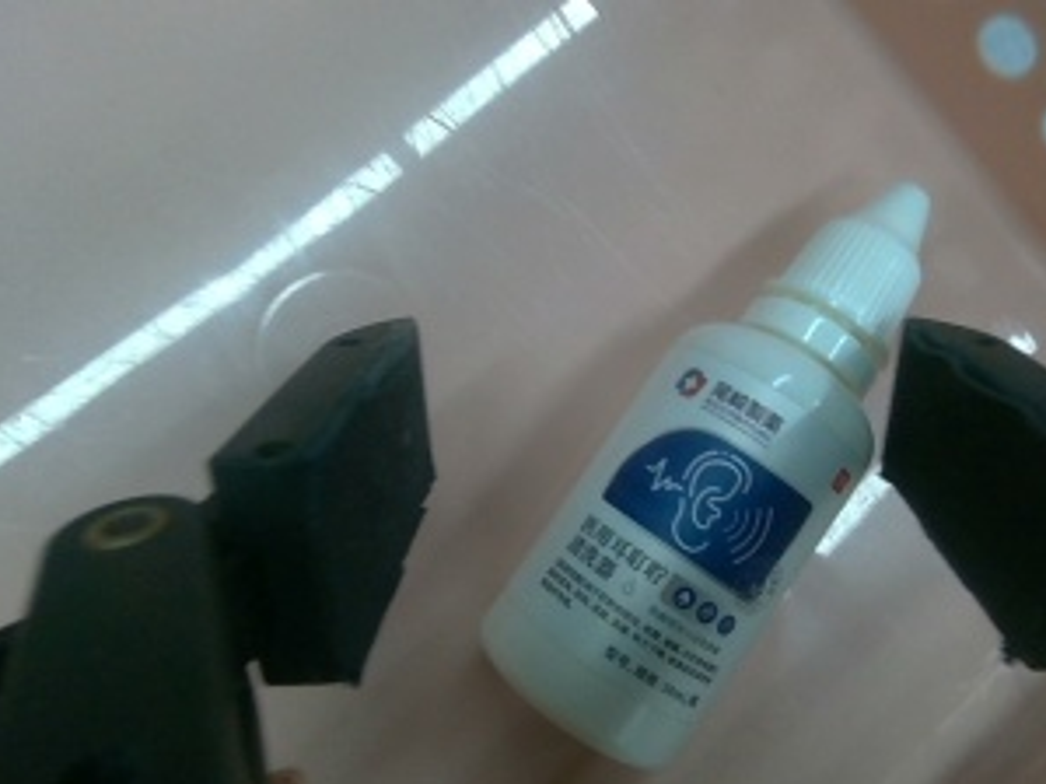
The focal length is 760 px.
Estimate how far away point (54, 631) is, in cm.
5.6
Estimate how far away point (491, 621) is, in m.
0.10
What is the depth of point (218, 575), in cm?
6.5
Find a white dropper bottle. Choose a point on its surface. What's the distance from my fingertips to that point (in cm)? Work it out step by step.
Where the fingertips would meet: at (653, 387), depth ≈ 10.8 cm
White dropper bottle: at (652, 579), depth ≈ 8.8 cm
Ahead = object depth - fingertip depth = 8.8 - 10.8 = -2.0 cm
Right of the fingertips ≈ -0.1 cm
Down from the fingertips ≈ 2.3 cm
Distance = sqrt(ahead^2 + right^2 + down^2) = sqrt((-2.0)^2 + (-0.1)^2 + 2.3^2) = 3.0 cm
